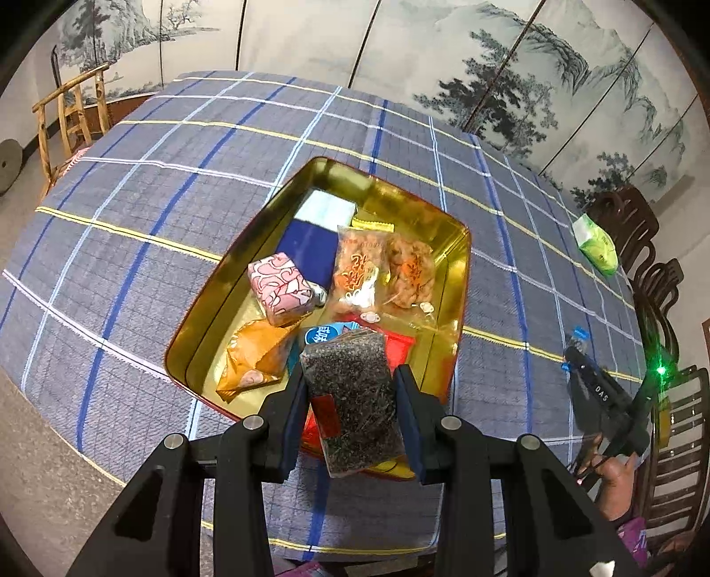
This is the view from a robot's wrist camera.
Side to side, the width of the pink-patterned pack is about 3.4 centimeters.
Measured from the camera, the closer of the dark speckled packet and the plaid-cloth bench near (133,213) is the dark speckled packet.
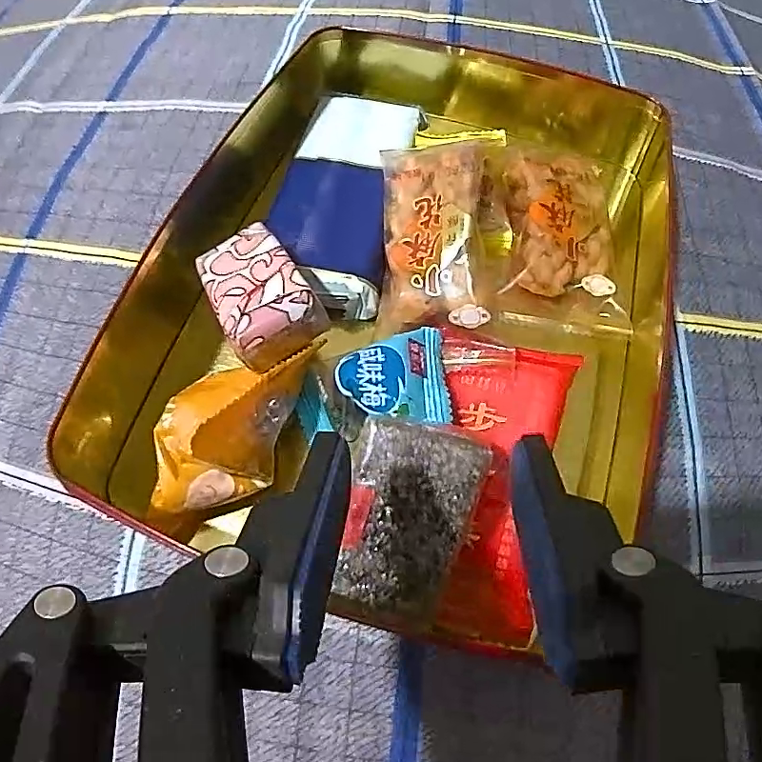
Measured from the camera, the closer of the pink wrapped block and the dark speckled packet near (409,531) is the dark speckled packet.
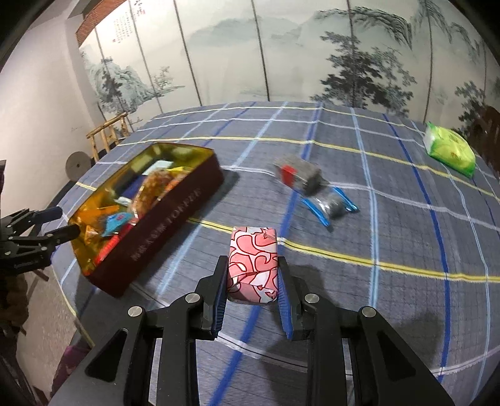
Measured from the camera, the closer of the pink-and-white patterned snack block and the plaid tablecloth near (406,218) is the pink-and-white patterned snack block.
